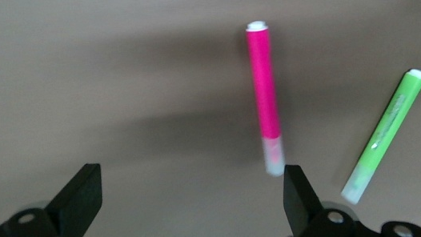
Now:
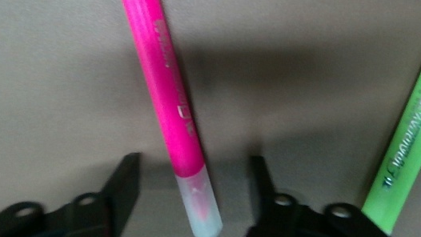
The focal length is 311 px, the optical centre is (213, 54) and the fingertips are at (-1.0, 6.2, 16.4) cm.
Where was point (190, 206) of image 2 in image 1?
[269, 155]
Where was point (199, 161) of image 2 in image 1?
[279, 132]
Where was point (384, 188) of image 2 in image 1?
[372, 149]
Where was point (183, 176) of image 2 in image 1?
[269, 138]
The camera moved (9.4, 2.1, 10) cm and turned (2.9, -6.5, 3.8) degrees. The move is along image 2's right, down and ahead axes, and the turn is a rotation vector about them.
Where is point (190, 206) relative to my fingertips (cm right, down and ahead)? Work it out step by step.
Same point in image 1: (269, 155)
Lens distortion: small
With the camera's turn undone = (269, 155) rotated by (-2.9, 6.5, -3.8) degrees = (315, 171)
Disparity in x = 315 - 190 = 125 px
Pixels from centre = 315 - 213 = 102 px
Depth = (focal length * move right - pixels from centre * move ahead) / disparity = (311 * 9.4 - 102 * 10) / 125 = (2923.4 - 1020) / 125 = 1903.4 / 125 = 15.2 cm
Right of the camera = (x - centre x) * depth / focal length = (190 - 213) * 15.2 / 311 = -1.1 cm
Down from the camera = (y - centre y) * depth / focal length = (206 - 54) * 15.2 / 311 = 7.4 cm
From the fingertips = (right, down, depth) - fingertips = (-1.1, 7.4, 15.2) - (-1.0, 6.2, 16.4) = (-0.1, 1.2, -1.2) cm
Would closing now pinch that exact spot? maybe
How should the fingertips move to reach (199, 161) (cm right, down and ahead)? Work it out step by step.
Same point in image 1: (279, 132)
Lens distortion: small
With the camera's turn undone = (279, 132) rotated by (-2.9, 6.5, -3.8) degrees = (324, 146)
Disparity in x = 324 - 199 = 125 px
Pixels from centre = 324 - 213 = 111 px
Depth = (focal length * move right - pixels from centre * move ahead) / disparity = (311 * 9.4 - 111 * 10) / 125 = (2923.4 - 1110) / 125 = 1813.4 / 125 = 14.5 cm
Right of the camera = (x - centre x) * depth / focal length = (199 - 213) * 14.5 / 311 = -0.7 cm
Down from the camera = (y - centre y) * depth / focal length = (161 - 54) * 14.5 / 311 = 5.0 cm
From the fingertips = (right, down, depth) - fingertips = (-0.7, 5.0, 14.5) - (-1.0, 6.2, 16.4) = (0.3, -1.2, -1.9) cm
Would closing now pinch that exact spot? maybe
